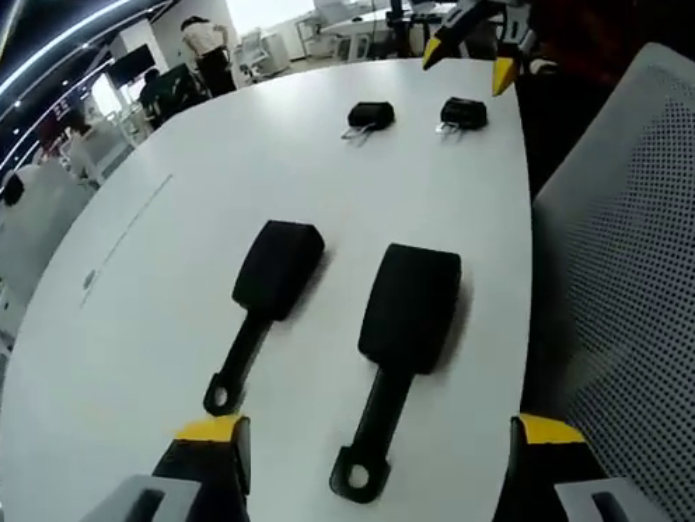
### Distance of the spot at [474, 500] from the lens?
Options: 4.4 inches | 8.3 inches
4.4 inches

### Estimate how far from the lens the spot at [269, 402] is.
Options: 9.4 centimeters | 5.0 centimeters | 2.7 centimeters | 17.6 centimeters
17.6 centimeters

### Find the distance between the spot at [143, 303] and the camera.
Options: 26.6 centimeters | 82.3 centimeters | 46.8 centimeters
26.6 centimeters

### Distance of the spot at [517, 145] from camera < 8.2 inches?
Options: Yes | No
No

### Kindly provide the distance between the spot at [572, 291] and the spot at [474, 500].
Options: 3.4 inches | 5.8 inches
5.8 inches

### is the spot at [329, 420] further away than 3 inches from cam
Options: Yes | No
Yes

